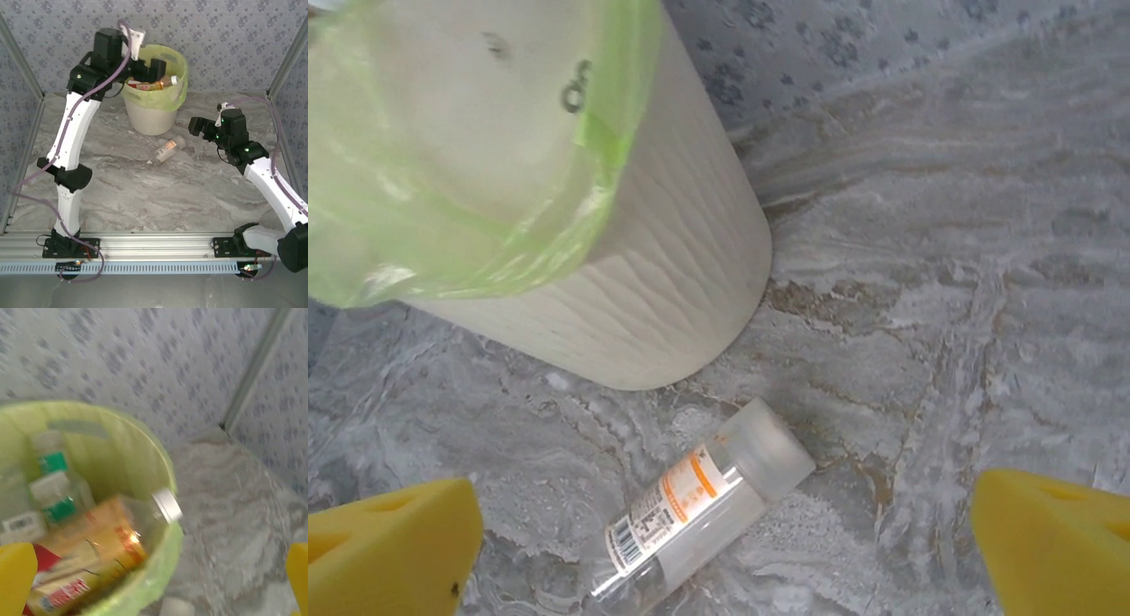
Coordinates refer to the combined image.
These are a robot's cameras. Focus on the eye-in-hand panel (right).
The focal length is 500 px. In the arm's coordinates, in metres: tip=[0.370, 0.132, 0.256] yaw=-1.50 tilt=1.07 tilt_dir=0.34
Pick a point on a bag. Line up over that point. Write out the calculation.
Bag: pixel (462, 154)
Where the gripper would land: (916, 578)
Gap right in the picture: about -0.095 m
Gap up in the picture: about 0.126 m
Picture right, in the arm's axes = (cos(yaw), sin(yaw)) = (cos(-1.50), sin(-1.50)) = (0.071, -0.997)
Picture up, in the arm's axes = (-sin(yaw), cos(yaw)) = (0.997, 0.071)
Move = gap right * picture right + gap up * picture up = -0.095 * (0.071, -0.997) + 0.126 * (0.997, 0.071) = (0.119, 0.104) m
New position = tip + move = (0.370, 0.132) + (0.119, 0.104) = (0.489, 0.236) m
Length of the move = sqrt(0.119^2 + 0.104^2) = 0.158 m
Lined up before moving (within 0.02 m)? 0.158 >= 0.02, so no
